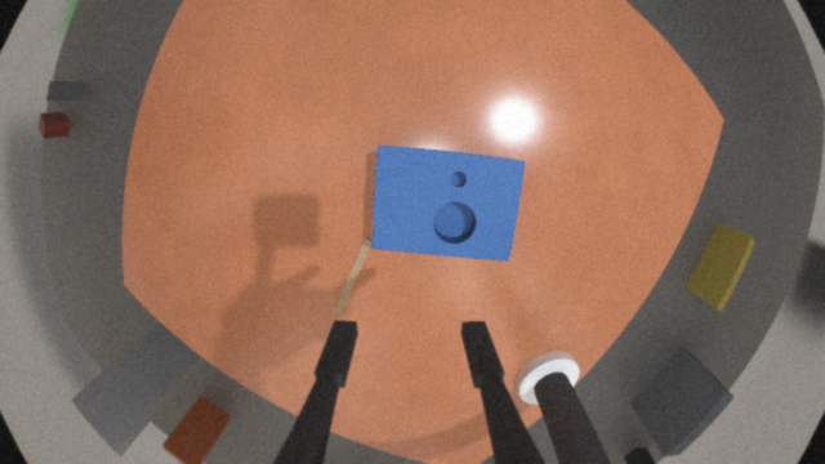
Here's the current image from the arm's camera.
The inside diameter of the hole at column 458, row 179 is 0.5 in.
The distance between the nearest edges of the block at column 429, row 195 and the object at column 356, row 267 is 0.3 in.
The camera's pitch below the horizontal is 74 deg.
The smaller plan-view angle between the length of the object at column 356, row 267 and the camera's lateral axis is 64 deg.
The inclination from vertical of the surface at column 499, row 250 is 90 deg.
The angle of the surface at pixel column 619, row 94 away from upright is 90 deg.
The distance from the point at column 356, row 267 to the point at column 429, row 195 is 4.6 in.
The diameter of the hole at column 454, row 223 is 1.4 in.
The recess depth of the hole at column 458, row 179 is 0.5 in.
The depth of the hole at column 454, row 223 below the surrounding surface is 0.8 in.
